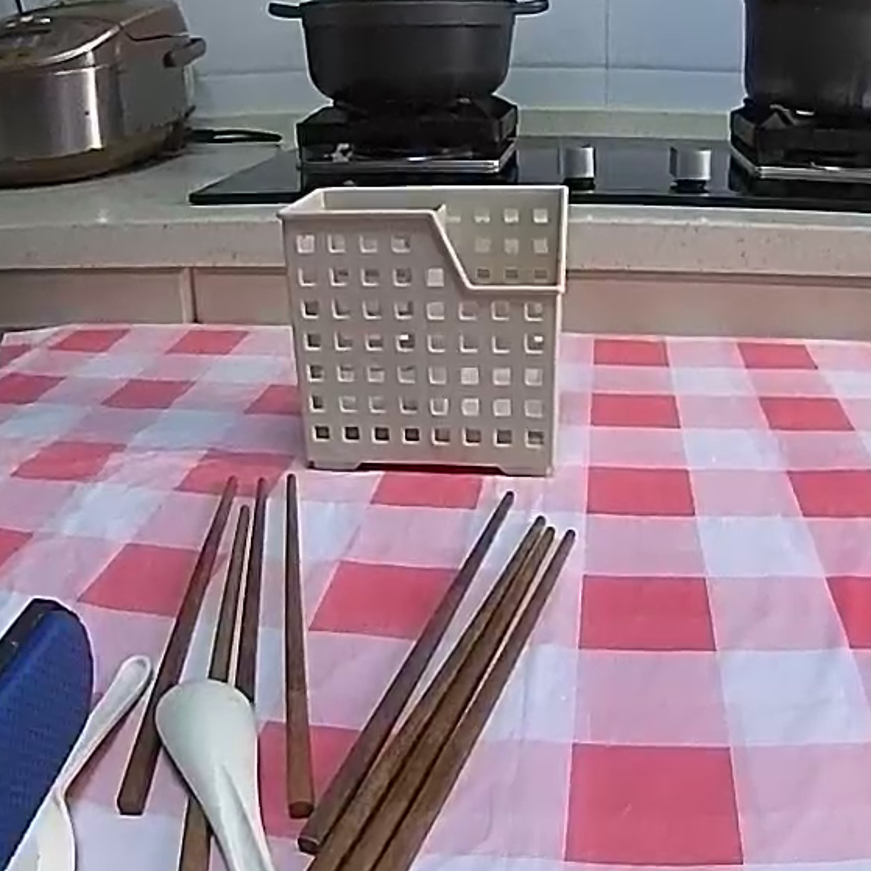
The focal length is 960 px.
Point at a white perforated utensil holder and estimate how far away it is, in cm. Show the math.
Pixel: (424, 299)
Opposite edges: (291, 325), (557, 330)
Apparent span = sqrt((557 - 291)^2 + (330 - 325)^2) = 266 px
True span ≈ 14.2 cm
Distance from the camera = focal length * true span / apparent span = 960 * 14.2 / 266 = 51.2 cm
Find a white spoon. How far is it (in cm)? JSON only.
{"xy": [209, 728], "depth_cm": 29.9}
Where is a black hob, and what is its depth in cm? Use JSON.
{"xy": [677, 165], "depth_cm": 82.4}
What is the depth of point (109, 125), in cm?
102.0
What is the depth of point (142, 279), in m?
0.795
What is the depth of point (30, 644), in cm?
9.6
